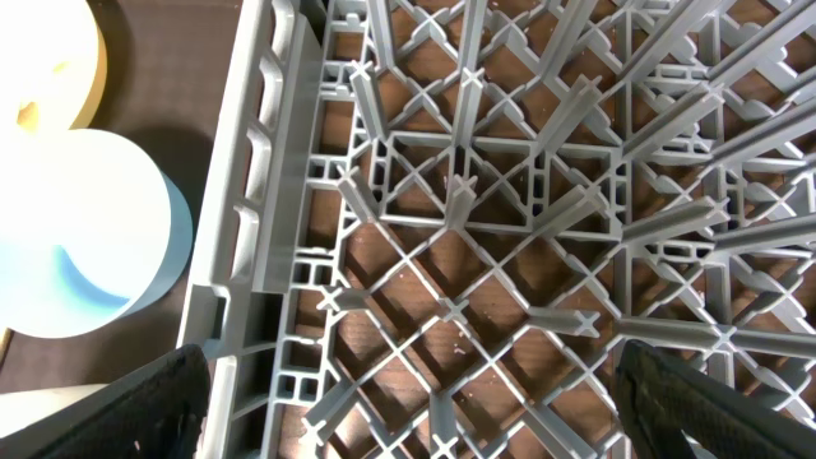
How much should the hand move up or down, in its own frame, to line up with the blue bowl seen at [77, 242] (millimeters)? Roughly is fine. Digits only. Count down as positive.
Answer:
53
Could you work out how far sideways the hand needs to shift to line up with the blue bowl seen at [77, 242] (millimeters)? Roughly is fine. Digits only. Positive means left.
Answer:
222
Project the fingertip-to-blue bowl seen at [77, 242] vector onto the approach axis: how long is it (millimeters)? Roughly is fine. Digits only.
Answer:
174
